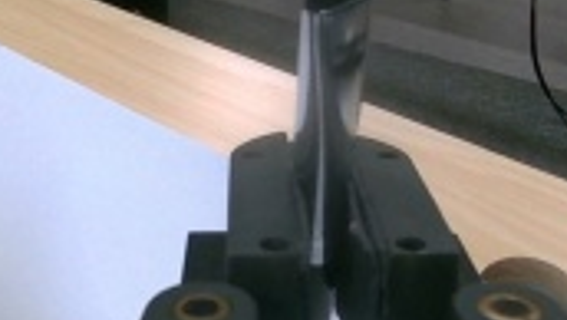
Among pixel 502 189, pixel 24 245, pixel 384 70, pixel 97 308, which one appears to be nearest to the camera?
pixel 97 308

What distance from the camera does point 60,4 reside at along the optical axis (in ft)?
1.781

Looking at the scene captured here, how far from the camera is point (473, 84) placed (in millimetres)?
1578

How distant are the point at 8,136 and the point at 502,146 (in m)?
1.194

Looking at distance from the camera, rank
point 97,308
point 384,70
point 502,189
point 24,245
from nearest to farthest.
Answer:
point 97,308 < point 24,245 < point 502,189 < point 384,70

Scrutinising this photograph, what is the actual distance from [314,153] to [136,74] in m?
0.408

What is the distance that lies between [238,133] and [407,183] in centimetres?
34.5

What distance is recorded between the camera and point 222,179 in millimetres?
365

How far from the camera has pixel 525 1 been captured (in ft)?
5.886

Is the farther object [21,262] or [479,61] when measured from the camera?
[479,61]

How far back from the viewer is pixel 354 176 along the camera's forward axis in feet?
0.277

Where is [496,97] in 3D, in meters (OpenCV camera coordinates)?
(0.449, -0.134, 1.538)

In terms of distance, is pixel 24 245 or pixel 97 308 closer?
pixel 97 308

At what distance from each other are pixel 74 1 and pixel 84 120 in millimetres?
184

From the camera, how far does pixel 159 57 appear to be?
1.596 feet

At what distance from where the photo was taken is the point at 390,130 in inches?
16.68

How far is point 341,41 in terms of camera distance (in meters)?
0.083

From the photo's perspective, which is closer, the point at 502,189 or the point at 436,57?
the point at 502,189

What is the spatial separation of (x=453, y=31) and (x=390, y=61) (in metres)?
0.194

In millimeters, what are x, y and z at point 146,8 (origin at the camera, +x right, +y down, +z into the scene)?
(-291, -321, 1501)

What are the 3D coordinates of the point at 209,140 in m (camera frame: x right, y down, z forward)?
(-0.044, -0.012, 0.420)

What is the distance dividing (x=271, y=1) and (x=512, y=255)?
1571 mm

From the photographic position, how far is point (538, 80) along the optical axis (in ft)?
5.082
